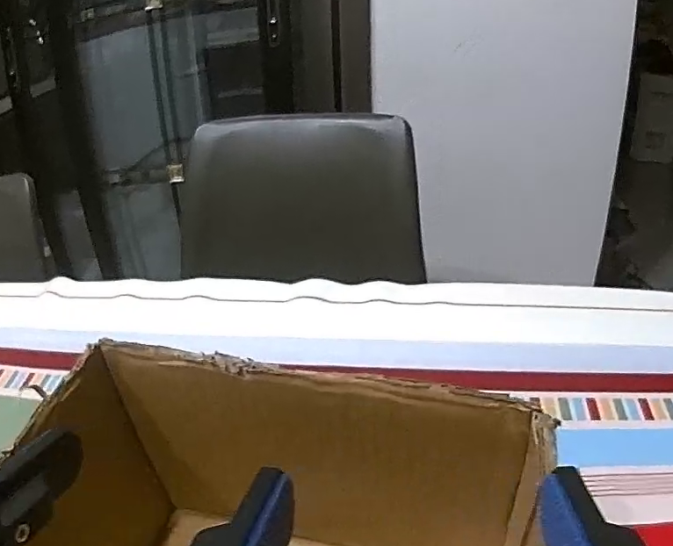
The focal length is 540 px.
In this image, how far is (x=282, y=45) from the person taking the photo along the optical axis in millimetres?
1261

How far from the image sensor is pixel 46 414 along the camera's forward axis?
0.23 meters

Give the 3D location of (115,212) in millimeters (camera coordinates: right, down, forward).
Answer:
(-714, -204, 1642)

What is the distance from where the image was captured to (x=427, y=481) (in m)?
0.25

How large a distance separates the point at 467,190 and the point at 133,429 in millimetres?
1114

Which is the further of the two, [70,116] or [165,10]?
[70,116]

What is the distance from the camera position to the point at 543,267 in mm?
1351

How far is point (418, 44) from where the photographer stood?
3.687ft

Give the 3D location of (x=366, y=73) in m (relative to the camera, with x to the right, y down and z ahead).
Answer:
(0.058, -0.460, 1.189)

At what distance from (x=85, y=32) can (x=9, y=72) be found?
35.8 centimetres

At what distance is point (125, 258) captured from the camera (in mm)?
1731

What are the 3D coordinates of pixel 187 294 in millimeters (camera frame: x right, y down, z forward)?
(-170, 22, 601)

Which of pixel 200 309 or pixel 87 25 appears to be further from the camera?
pixel 87 25

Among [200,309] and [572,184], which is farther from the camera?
[572,184]

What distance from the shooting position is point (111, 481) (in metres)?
0.28

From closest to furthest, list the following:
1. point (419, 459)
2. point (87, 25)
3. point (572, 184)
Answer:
point (419, 459) < point (572, 184) < point (87, 25)

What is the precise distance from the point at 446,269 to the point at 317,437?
3.905 ft

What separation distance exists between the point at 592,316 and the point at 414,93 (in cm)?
82.2

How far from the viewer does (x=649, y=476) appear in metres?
0.33

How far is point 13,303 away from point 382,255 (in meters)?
0.54

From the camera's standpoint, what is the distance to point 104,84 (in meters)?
1.41

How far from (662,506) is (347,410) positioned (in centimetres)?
25.0

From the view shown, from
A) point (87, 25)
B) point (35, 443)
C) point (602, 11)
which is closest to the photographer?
point (35, 443)
